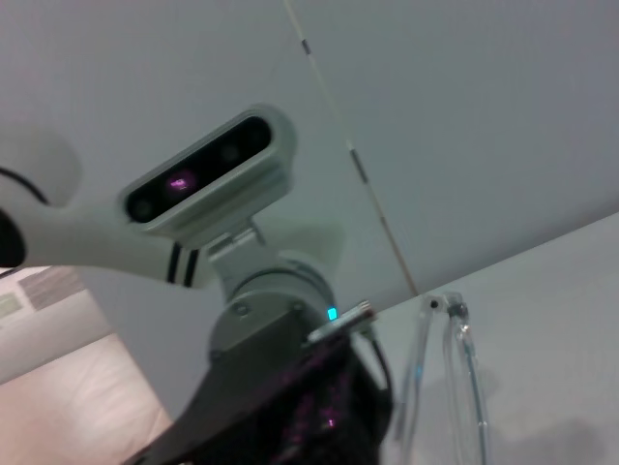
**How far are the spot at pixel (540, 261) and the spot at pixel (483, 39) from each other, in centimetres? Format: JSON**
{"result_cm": 26.3}

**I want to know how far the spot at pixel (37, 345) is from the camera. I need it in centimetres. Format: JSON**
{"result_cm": 415.5}

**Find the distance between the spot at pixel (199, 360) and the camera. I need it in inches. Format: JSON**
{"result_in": 31.0}

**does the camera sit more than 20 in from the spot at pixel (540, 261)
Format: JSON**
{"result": true}

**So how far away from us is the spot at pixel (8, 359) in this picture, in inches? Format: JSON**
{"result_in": 161.7}

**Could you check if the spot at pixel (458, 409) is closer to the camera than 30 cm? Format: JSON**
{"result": false}

